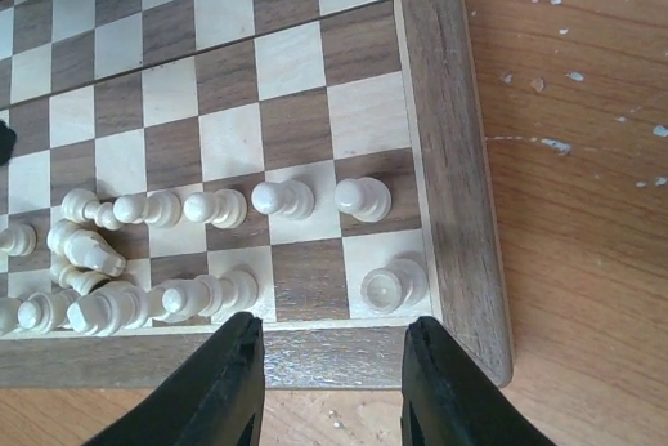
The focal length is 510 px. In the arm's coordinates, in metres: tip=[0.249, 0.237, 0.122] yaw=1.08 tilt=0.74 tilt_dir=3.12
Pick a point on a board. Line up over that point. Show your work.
Board: at (256, 43)
Going straight down, the gripper lands at: (434, 295)
Error right in the image: about -0.072 m
Error up in the image: about 0.102 m
Image right, in the arm's axes = (cos(yaw), sin(yaw)) = (cos(1.08), sin(1.08)) = (0.471, 0.882)
Image up, in the arm's axes = (-sin(yaw), cos(yaw)) = (-0.882, 0.471)
Move = error right * image right + error up * image up = -0.072 * (0.471, 0.882) + 0.102 * (-0.882, 0.471) = (-0.124, -0.015) m
Target = tip + move = (0.249, 0.237) + (-0.124, -0.015) = (0.125, 0.222) m
Length of the move = sqrt((-0.124)^2 + (-0.015)^2) = 0.125 m
Lined up to begin with (within 0.02 m)? 0.125 >= 0.02, so no
